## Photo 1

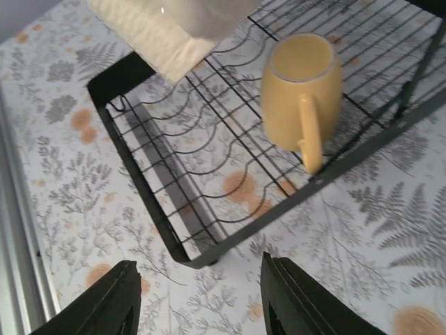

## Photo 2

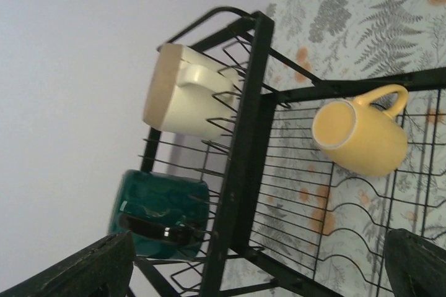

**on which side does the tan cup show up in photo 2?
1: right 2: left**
1

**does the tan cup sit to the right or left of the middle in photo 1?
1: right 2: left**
1

